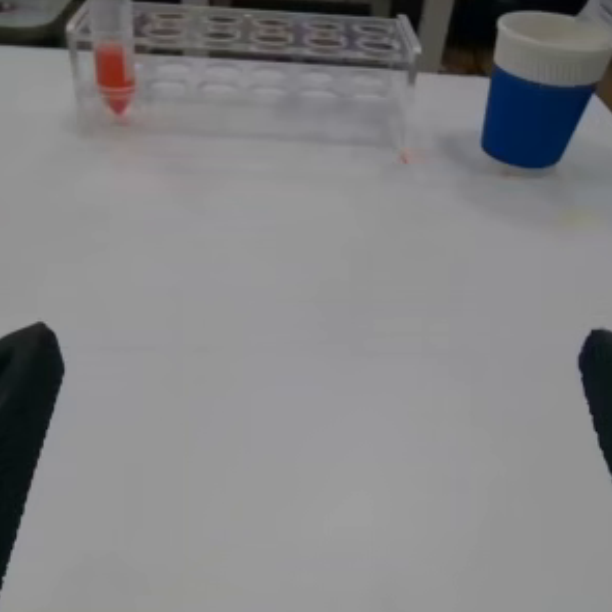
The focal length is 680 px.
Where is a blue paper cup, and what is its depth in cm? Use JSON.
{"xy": [554, 48], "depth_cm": 41.7}
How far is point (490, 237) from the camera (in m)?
0.429
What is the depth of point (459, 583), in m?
0.254
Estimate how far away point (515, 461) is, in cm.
29.9
